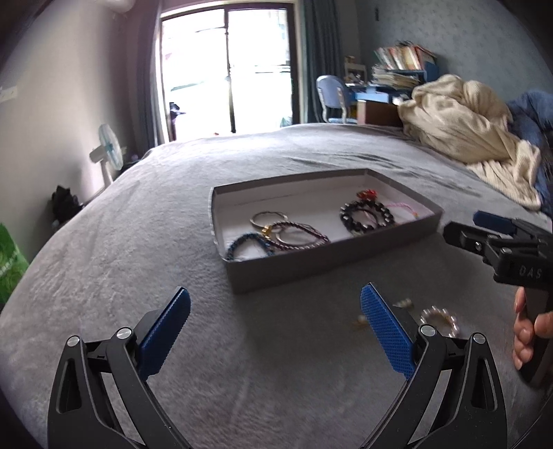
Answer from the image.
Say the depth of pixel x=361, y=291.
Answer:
It's roughly 6.9 in from the lens.
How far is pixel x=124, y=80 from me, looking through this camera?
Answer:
About 59.7 in from the camera.
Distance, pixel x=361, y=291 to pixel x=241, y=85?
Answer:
roughly 111.5 in
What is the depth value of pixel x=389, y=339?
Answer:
Its depth is about 2.8 in.
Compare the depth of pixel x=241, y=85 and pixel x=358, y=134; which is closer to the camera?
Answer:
That would be pixel x=358, y=134.
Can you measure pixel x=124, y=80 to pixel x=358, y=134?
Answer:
~100.9 in
